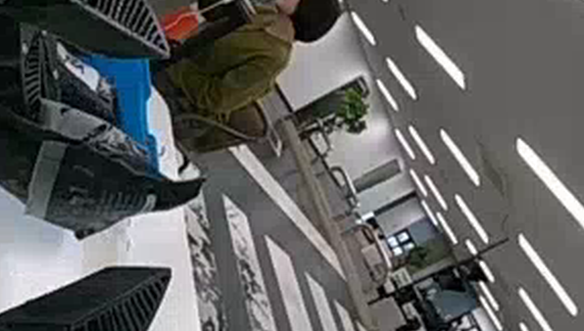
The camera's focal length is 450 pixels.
Who is nearer to the camera, the packet seen at (76, 170) or pixel (384, 148)? Tell me briefly.
Answer: Closer: the packet seen at (76, 170)
how far is it the packet seen at (76, 170) to pixel (476, 23)
Tell me briefly.
Answer: About 15.1 ft apart.
Compared with pixel (60, 176), is pixel (143, 223) closer to the camera? (Y/N)
Answer: N
Assess if pixel (476, 23) is at a larger distance from the camera than pixel (540, 209). (Y/N)
Answer: N
is pixel (484, 76) further away than 6 ft from cam
(Y/N)
Answer: Y
Please tell me the depth of pixel (517, 117) as seen from the camera. Tell me briefly.
Answer: 14.3 ft.
If you stretched a string from pixel (484, 76) straight to pixel (517, 117), how long would it be? Tell me briefly.
Answer: 1.9 ft or so.
